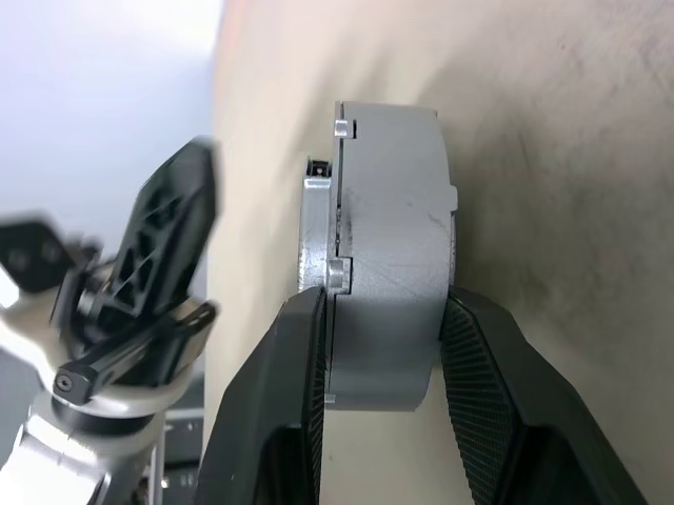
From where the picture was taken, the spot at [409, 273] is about 8.7 centimeters away.
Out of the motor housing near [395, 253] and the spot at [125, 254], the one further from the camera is the spot at [125, 254].
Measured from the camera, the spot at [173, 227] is 15.0 centimeters away.
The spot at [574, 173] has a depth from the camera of 9.2 centimeters.
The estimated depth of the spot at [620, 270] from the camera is 8.2 centimeters.
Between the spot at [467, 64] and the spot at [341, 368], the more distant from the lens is the spot at [467, 64].
